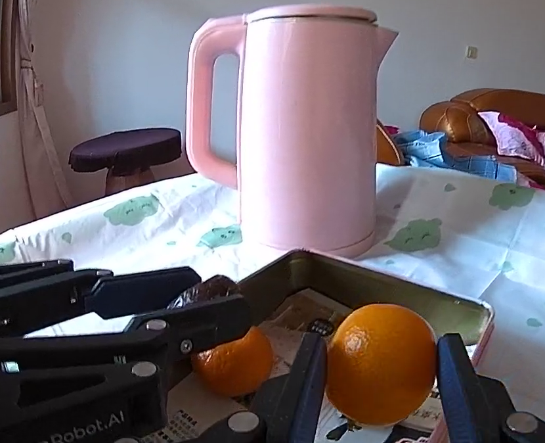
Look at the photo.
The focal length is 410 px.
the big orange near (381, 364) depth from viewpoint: 4.2 in
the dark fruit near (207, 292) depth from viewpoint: 6.6 in
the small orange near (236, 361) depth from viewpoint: 8.0 in
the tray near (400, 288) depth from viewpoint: 9.8 in
